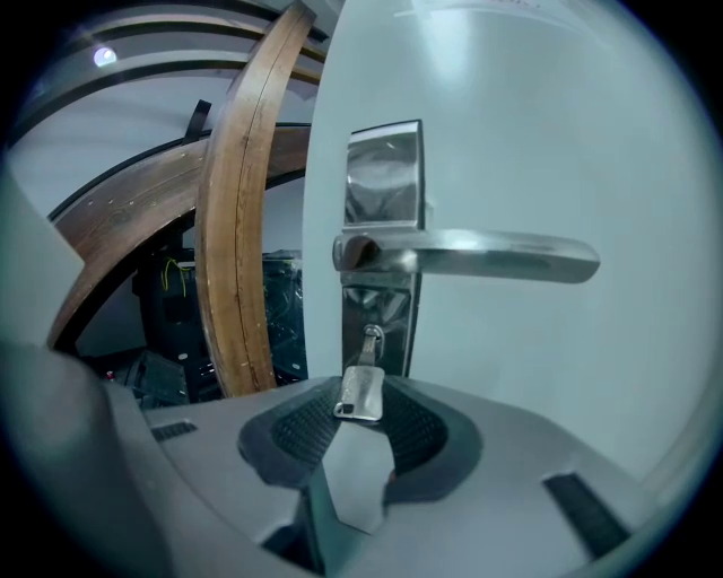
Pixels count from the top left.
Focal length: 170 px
[request] Which is further off, the point at (270, 282) or the point at (328, 298)?
[reply] the point at (270, 282)
[request] The point at (233, 371) and the point at (452, 294): which is further from the camera?
[reply] the point at (233, 371)
[request] I'm checking: the keyhole further than 290 millimetres from the camera? Yes or no?
[reply] no
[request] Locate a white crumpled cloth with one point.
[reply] white crumpled cloth not found
